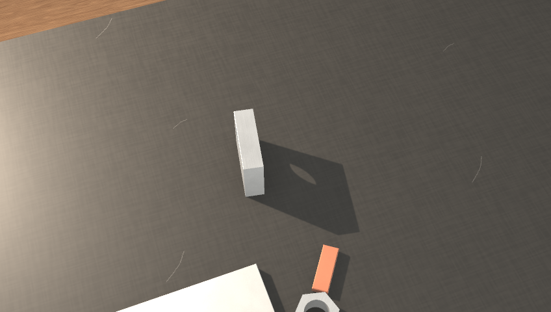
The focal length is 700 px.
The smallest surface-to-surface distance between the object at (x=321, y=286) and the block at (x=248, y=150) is 8.9 centimetres.
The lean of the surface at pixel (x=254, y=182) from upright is 0°.
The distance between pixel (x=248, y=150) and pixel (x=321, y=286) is 15.8 centimetres.
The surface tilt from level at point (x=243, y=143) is 1°.
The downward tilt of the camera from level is 58°.
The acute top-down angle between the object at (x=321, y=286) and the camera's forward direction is 16°.
